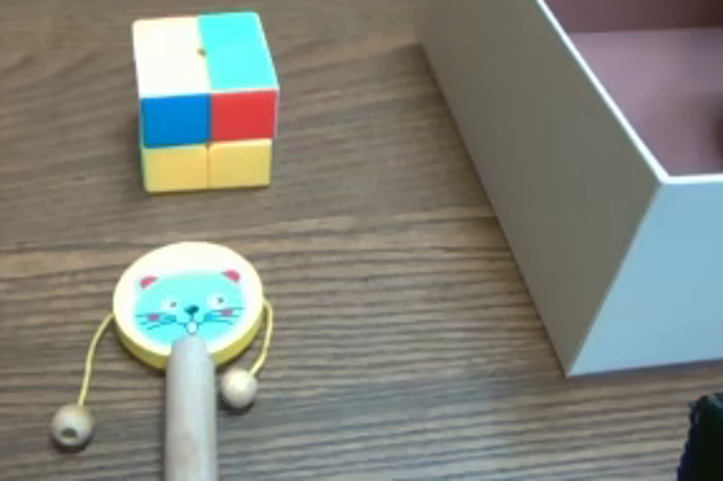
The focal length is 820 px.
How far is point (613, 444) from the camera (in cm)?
25.0
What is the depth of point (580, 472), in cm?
24.2
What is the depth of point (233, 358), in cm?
26.6
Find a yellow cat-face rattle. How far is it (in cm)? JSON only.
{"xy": [190, 316], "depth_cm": 26.6}
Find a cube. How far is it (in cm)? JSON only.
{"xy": [205, 69], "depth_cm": 29.8}
